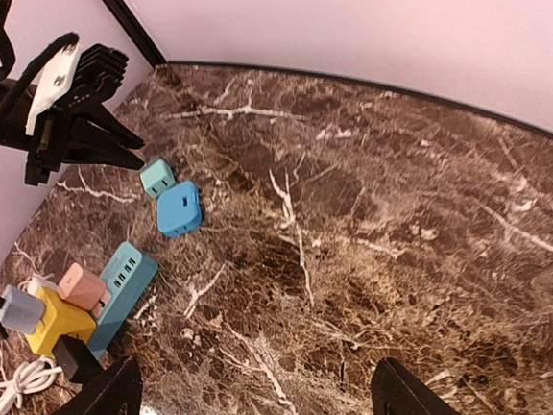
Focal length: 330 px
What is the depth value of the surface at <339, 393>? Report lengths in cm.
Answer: 24.0 cm
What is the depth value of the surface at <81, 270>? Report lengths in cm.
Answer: 31.1 cm
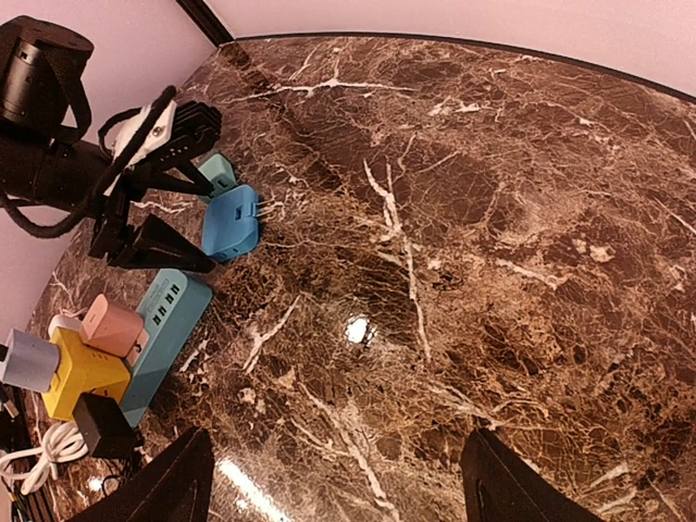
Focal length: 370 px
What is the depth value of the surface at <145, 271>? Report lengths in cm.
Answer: 37.6 cm
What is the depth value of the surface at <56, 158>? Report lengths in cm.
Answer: 20.3 cm
